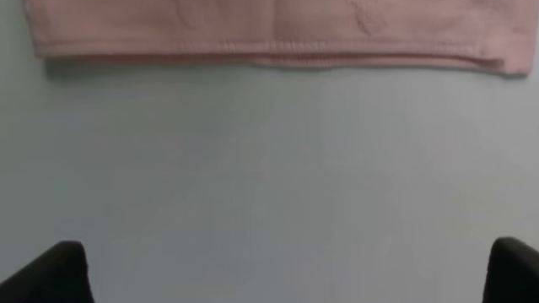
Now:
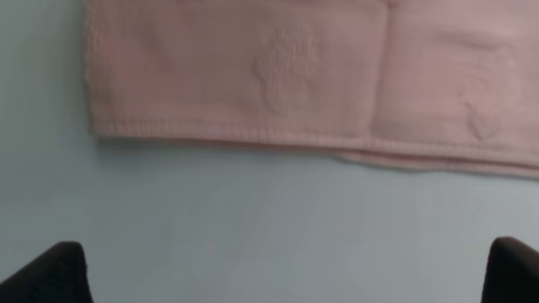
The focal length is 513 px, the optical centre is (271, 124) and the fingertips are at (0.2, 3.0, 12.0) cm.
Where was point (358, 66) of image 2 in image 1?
out of view
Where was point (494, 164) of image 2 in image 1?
[386, 56]
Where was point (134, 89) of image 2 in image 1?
[67, 15]
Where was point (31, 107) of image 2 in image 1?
out of view
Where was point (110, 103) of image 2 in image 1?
[48, 28]
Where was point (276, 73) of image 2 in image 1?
out of view
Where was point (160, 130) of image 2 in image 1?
[93, 49]
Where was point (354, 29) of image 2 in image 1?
out of view
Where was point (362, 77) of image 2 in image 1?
out of view
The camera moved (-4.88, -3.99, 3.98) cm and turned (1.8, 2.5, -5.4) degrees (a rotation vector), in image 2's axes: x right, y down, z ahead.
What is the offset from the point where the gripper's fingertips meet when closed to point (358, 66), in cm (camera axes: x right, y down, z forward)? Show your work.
Same point in image 1: out of view, so can't triangulate
Depth ≈ 21.6 cm
Right of the camera = (x - centre x) * depth / focal length = (358 - 271) * 21.6 / 513 = 3.7 cm
Down from the camera = (y - centre y) * depth / focal length = (66 - 124) * 21.6 / 513 = -2.4 cm
From the fingertips = (right, down, depth) - fingertips = (3.7, -2.4, 21.6) - (0.2, 3.0, 12.0) = (3.5, -5.4, 9.6) cm
Between the fingers? no
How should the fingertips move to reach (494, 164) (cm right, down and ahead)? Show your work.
Same point in image 1: (386, 56)
Lens distortion: small
With the camera's turn undone = (386, 56) rotated by (-1.8, -2.5, 5.4) degrees = (367, 83)
Shift in x = 367 - 494 = -127 px
Pixels from centre = 367 - 271 = 96 px
Depth = (focal length * move right - pixels from centre * move ahead) / shift = (513 * (-4.88) - 96 * 3.98) / (-127) = (-2503.44 - 382.08) / (-127) = -2885.52 / (-127) = 22.7 cm
Right of the camera = (x - centre x) * depth / focal length = (494 - 271) * 22.7 / 513 = 9.9 cm
Down from the camera = (y - centre y) * depth / focal length = (164 - 124) * 22.7 / 513 = 1.8 cm
From the fingertips = (right, down, depth) - fingertips = (9.9, 1.8, 22.7) - (0.2, 3.0, 12.0) = (9.7, -1.2, 10.7) cm
Between the fingers? no
